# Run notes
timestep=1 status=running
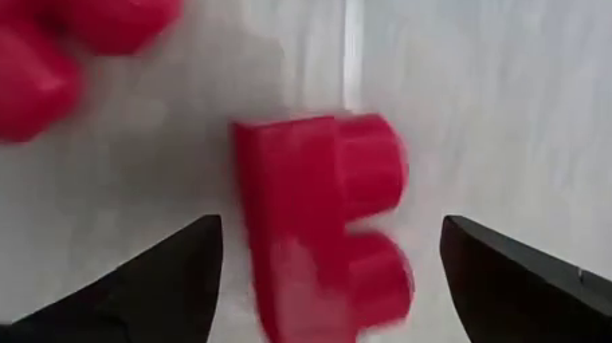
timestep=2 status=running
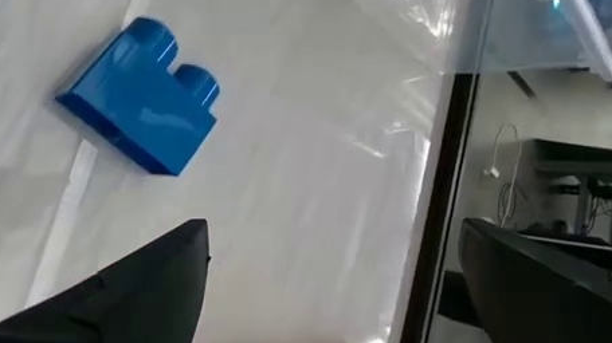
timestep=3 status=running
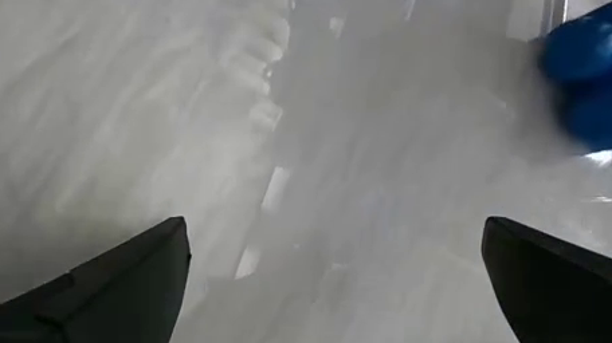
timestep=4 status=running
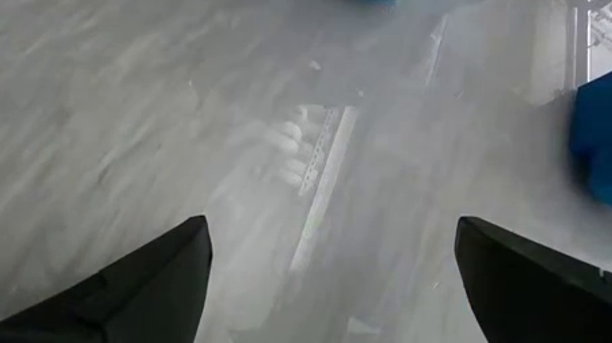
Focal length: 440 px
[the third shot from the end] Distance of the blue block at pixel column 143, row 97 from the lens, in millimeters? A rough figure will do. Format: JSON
{"answer_mm": 202}

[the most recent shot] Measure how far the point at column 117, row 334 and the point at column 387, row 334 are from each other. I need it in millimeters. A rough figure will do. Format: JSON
{"answer_mm": 86}

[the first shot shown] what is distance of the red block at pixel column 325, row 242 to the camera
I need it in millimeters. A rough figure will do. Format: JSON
{"answer_mm": 102}

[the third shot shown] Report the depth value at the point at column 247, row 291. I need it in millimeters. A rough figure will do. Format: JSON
{"answer_mm": 119}

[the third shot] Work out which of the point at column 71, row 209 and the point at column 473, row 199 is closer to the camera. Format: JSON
{"answer": "point at column 71, row 209"}

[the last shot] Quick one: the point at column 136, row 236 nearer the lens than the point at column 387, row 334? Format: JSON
{"answer": true}

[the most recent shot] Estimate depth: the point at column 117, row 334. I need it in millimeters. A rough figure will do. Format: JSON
{"answer_mm": 60}

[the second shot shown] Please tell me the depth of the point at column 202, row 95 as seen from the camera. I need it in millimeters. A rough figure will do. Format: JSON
{"answer_mm": 228}

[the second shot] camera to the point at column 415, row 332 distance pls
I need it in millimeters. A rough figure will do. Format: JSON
{"answer_mm": 407}

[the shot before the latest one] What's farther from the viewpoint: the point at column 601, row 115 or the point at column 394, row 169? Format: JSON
{"answer": "point at column 601, row 115"}

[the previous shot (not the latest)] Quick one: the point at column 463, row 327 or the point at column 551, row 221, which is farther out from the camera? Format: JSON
{"answer": "point at column 551, row 221"}

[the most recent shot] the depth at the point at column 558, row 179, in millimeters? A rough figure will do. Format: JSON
{"answer_mm": 182}

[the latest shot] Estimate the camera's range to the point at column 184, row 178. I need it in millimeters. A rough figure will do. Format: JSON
{"answer_mm": 115}

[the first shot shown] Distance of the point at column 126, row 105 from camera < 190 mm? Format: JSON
{"answer": true}

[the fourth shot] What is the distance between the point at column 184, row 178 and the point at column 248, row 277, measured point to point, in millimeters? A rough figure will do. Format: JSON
{"answer_mm": 31}

